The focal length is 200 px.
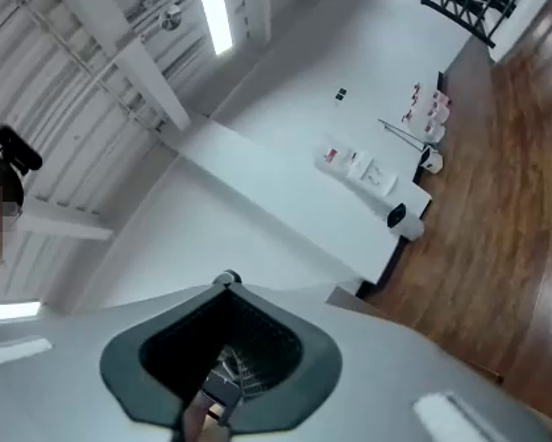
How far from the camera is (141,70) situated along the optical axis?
3.305 ft

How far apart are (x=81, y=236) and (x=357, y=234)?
274.8 cm

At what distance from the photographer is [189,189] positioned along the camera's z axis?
2098mm

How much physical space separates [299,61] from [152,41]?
2.040m

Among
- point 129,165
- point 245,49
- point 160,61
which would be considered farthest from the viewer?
point 245,49

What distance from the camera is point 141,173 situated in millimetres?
2009

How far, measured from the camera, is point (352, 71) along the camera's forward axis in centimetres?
233.8

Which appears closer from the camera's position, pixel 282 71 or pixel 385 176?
pixel 385 176

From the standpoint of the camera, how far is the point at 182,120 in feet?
5.872

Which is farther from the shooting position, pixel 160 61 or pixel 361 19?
pixel 361 19

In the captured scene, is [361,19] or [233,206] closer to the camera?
[233,206]

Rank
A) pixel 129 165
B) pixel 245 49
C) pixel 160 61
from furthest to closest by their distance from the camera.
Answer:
1. pixel 245 49
2. pixel 129 165
3. pixel 160 61

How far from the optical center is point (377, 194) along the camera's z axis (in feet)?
6.187

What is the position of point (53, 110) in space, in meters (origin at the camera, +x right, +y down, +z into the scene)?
(-1.659, -0.792, 0.761)

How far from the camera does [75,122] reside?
3.295 feet

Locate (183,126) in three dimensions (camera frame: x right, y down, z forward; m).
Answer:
(-0.996, -1.043, 1.865)

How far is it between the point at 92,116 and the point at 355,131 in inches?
111.05

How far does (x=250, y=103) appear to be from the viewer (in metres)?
2.259

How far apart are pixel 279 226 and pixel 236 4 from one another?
2.799m

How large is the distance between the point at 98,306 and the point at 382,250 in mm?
3288

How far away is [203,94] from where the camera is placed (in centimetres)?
213.9

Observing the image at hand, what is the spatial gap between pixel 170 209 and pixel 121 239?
754mm

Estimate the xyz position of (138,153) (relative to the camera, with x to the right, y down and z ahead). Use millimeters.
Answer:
(-1627, -779, 1920)
